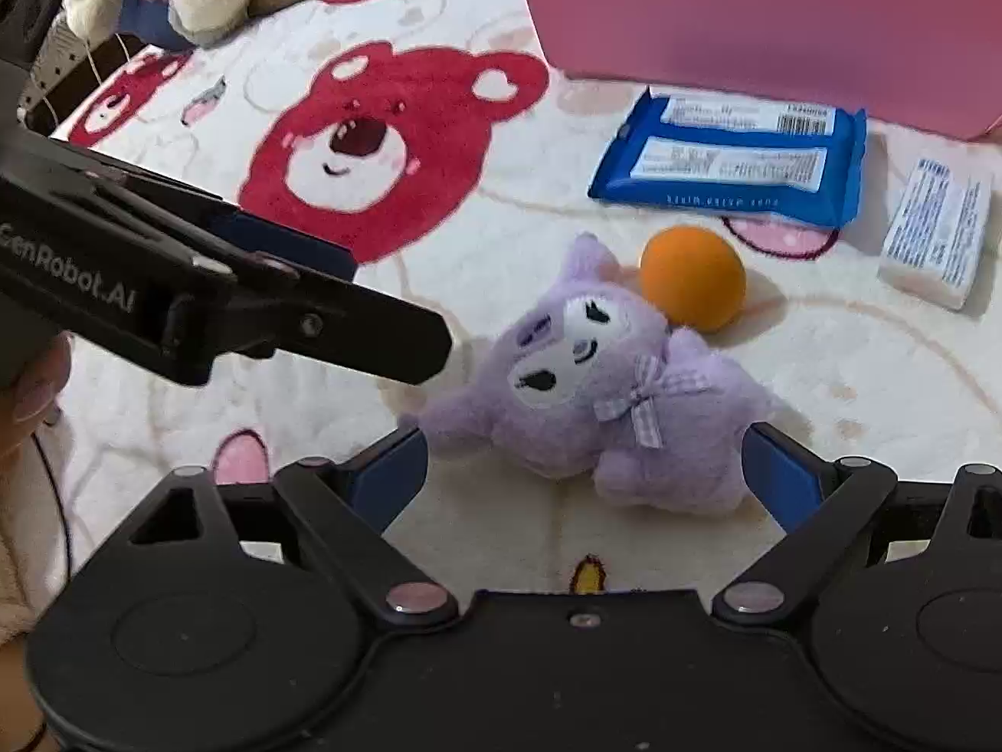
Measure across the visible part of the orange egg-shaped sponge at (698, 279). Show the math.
Physical size: about 4.3 cm
Edge pixels: (640, 262), (745, 293)
Size in pixels = sqrt((745 - 640)^2 + (293 - 262)^2) = 109 px
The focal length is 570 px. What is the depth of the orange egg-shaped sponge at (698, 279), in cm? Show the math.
Depth = focal length * physical size / size in pixels = 570 * 4.3 / 109 = 22.5 cm
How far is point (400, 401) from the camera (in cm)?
23.3
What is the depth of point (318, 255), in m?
0.203
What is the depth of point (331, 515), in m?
0.072
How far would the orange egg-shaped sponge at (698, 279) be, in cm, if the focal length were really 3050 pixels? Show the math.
Depth = focal length * physical size / size in pixels = 3050 * 4.3 / 109 = 120.3 cm
